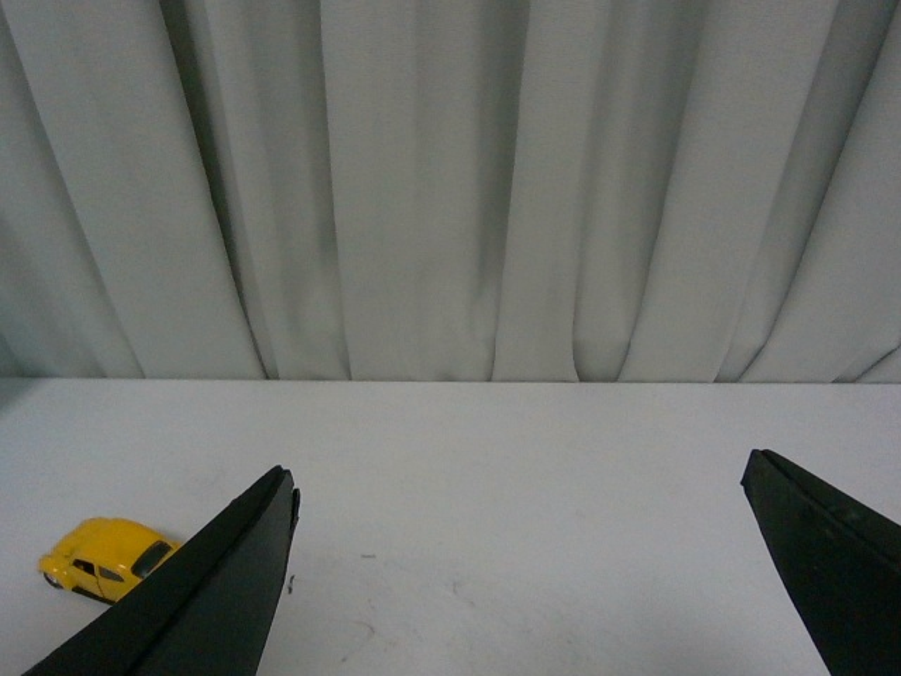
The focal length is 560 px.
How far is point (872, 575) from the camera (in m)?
0.073
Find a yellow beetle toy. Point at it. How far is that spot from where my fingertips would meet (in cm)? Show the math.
Where the fingertips would meet: at (495, 470), depth: about 10.0 cm
Yellow beetle toy: at (102, 556), depth: about 35.6 cm
Ahead = object depth - fingertip depth = 35.6 - 10.0 = 25.6 cm
Right of the fingertips: about -23.1 cm
Down from the fingertips: about 11.4 cm
Distance = sqrt(ahead^2 + right^2 + down^2) = sqrt(25.6^2 + (-23.1)^2 + 11.4^2) = 36.3 cm
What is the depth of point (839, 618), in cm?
7.9
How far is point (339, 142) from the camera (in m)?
0.437
